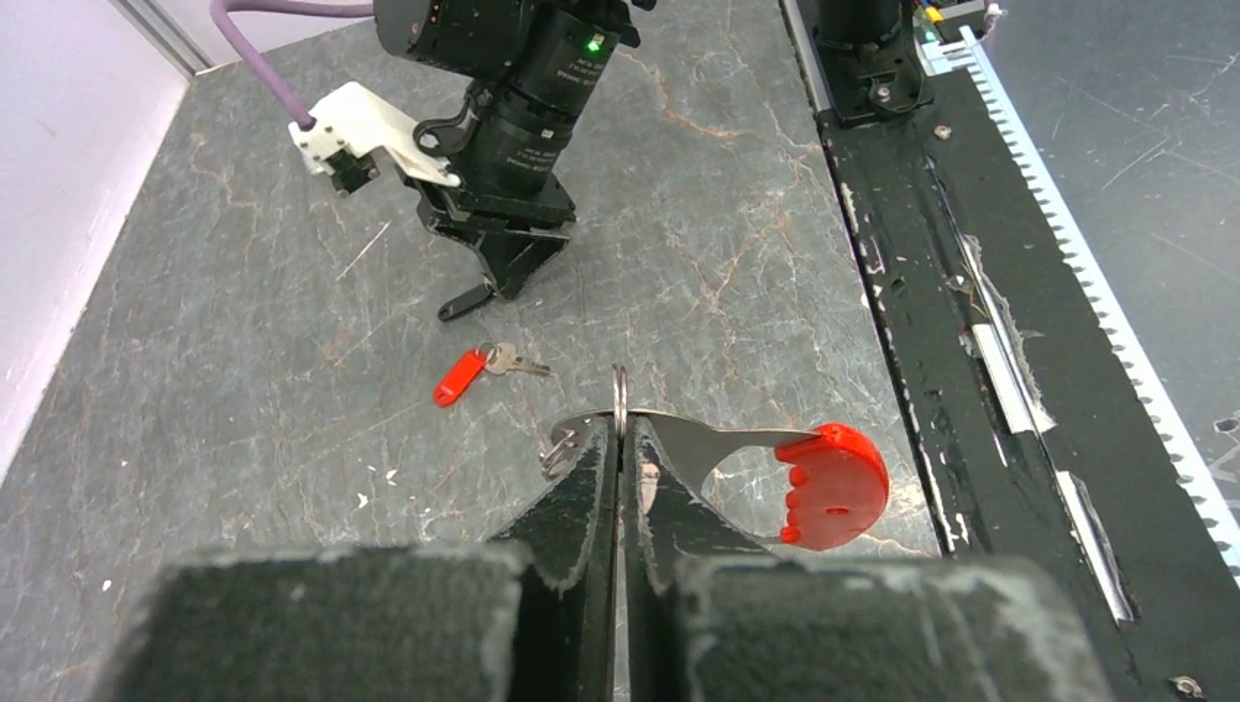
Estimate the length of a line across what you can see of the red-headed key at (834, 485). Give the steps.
Physical span ~ 2.6 cm
Edges: (793, 488), (888, 483)
Span in the image = sqrt((888 - 793)**2 + (488 - 483)**2) = 95 px
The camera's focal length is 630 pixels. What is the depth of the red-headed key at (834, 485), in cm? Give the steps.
Distance = focal length * physical span / span in the image = 630 * 2.6 / 95 = 17.2 cm
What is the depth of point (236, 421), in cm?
48.8
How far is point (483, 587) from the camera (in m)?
0.033
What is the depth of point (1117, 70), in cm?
43.6
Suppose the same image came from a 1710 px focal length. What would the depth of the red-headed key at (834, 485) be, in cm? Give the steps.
Distance = focal length * physical span / span in the image = 1710 * 2.6 / 95 = 46.8 cm
